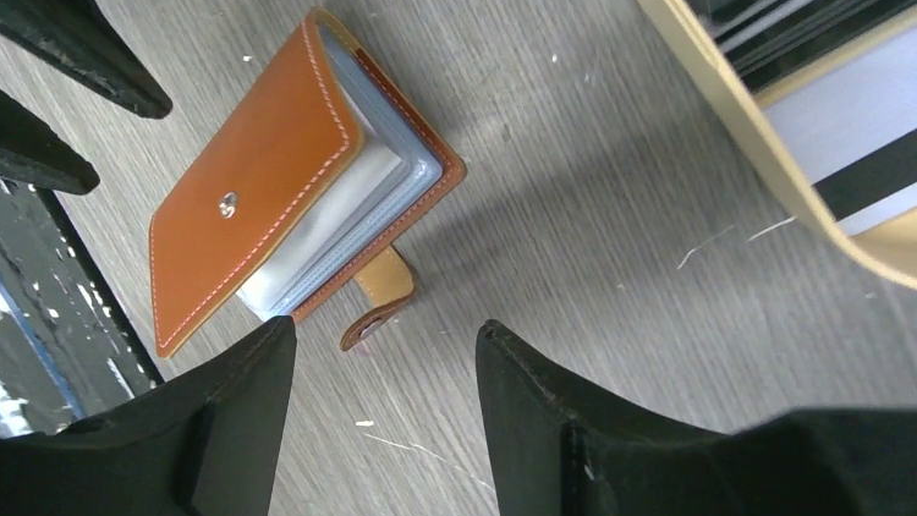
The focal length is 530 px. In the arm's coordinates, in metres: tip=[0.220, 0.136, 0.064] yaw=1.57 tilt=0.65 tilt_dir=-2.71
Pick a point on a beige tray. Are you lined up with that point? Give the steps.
Beige tray: pixel (893, 234)
Going straight down, the gripper lands at: (429, 272)
Offset right in the image ~ 0.131 m
Offset up in the image ~ 0.028 m
Image right, in the arm's axes = (cos(yaw), sin(yaw)) = (cos(1.57), sin(1.57)) = (0.001, 1.000)
Image up, in the arm's axes = (-sin(yaw), cos(yaw)) = (-1.000, 0.001)
Move = offset right * image right + offset up * image up = 0.131 * (0.001, 1.000) + 0.028 * (-1.000, 0.001) = (-0.028, 0.131) m
Goal = tip + move = (0.220, 0.136) + (-0.028, 0.131) = (0.192, 0.267) m
Length of the move = sqrt((-0.028)**2 + 0.131**2) = 0.134 m
Lined up (within 0.02 m)? 0.134 >= 0.02, so no
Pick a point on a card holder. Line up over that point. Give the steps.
Card holder: pixel (324, 166)
Going straight down, the gripper lands at: (429, 272)
Offset right in the image ~ -0.012 m
Offset up in the image ~ 0.046 m
Image right, in the arm's axes = (cos(yaw), sin(yaw)) = (cos(1.57), sin(1.57)) = (0.001, 1.000)
Image up, in the arm's axes = (-sin(yaw), cos(yaw)) = (-1.000, 0.001)
Move = offset right * image right + offset up * image up = -0.012 * (0.001, 1.000) + 0.046 * (-1.000, 0.001) = (-0.046, -0.012) m
Goal = tip + move = (0.220, 0.136) + (-0.046, -0.012) = (0.174, 0.124) m
Length of the move = sqrt((-0.046)**2 + (-0.012)**2) = 0.048 m
Lined up already (within 0.02 m)? 0.048 >= 0.02, so no
